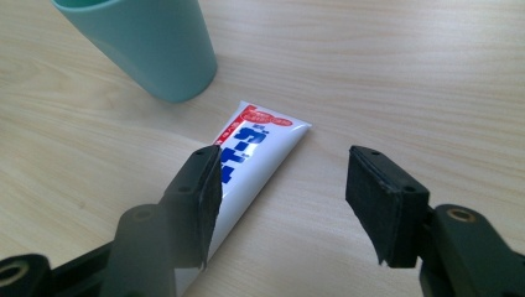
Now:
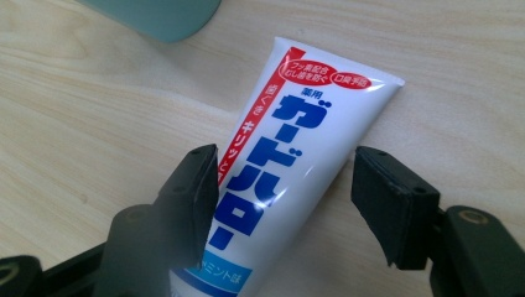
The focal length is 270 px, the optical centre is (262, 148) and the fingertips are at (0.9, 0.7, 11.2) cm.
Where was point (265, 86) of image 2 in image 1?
[231, 122]
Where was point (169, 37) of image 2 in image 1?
[174, 98]
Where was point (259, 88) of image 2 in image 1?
[228, 124]
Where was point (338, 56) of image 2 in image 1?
[276, 111]
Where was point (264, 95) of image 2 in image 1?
[230, 127]
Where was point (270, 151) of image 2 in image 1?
[230, 155]
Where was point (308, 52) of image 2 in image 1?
[259, 108]
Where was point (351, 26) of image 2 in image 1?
[285, 98]
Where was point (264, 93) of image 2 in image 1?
[230, 126]
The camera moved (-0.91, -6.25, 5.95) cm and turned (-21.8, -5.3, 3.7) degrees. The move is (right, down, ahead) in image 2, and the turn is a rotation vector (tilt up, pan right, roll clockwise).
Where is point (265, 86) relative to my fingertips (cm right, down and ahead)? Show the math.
Same point in image 1: (231, 122)
Lens distortion: small
Corrected for the turn = (231, 122) rotated by (21.8, 5.3, -3.7) degrees = (249, 11)
Parallax in y = 11 - 86 = -75 px
Pixels from centre = 11 - 148 = -137 px
Depth = (focal length * move down - pixels from centre * move ahead) / parallax = (270 * (-6.25) - (-137) * 5.95) / (-75) = (-1687.5 - (-815.15)) / (-75) = -872.35 / (-75) = 11.6 cm
Right of the camera = (x - centre x) * depth / focal length = (265 - 262) * 11.6 / 270 = 0.1 cm
Down from the camera = (y - centre y) * depth / focal length = (86 - 148) * 11.6 / 270 = -2.7 cm
From the fingertips = (right, down, depth) - fingertips = (0.1, -2.7, 11.6) - (0.9, 0.7, 11.2) = (-0.8, -3.4, 0.4) cm
If I closed now, would that point be between the fingertips? no
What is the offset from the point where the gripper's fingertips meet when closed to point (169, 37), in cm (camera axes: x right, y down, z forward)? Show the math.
Same point in image 1: (174, 98)
Lens distortion: small
Corrected for the turn = (174, 98) rotated by (21.8, 5.3, -3.7) degrees = (183, -13)
Parallax in y = -13 - 37 = -50 px
Pixels from centre = -13 - 148 = -161 px
Depth = (focal length * move down - pixels from centre * move ahead) / parallax = (270 * (-6.25) - (-161) * 5.95) / (-50) = (-1687.5 - (-957.95)) / (-50) = -729.55 / (-50) = 14.6 cm
Right of the camera = (x - centre x) * depth / focal length = (169 - 262) * 14.6 / 270 = -5.0 cm
Down from the camera = (y - centre y) * depth / focal length = (37 - 148) * 14.6 / 270 = -6.0 cm
From the fingertips = (right, down, depth) - fingertips = (-5.0, -6.0, 14.6) - (0.9, 0.7, 11.2) = (-5.9, -6.7, 3.4) cm
If I closed now, would that point be between the fingertips? no
